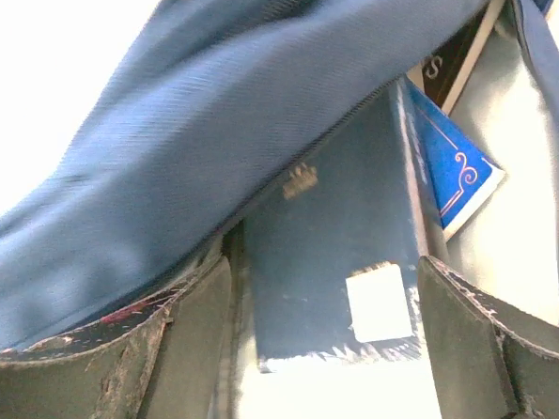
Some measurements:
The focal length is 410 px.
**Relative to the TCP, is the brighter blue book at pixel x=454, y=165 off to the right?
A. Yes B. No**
A

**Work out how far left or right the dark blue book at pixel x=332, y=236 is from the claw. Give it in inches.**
Right: 0.1 inches

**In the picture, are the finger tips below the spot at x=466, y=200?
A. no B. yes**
B

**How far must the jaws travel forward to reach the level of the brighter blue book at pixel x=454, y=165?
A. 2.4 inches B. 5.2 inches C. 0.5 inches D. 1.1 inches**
A

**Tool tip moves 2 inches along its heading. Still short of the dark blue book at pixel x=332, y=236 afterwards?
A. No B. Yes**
A

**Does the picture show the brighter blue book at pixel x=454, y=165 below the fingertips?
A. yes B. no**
B

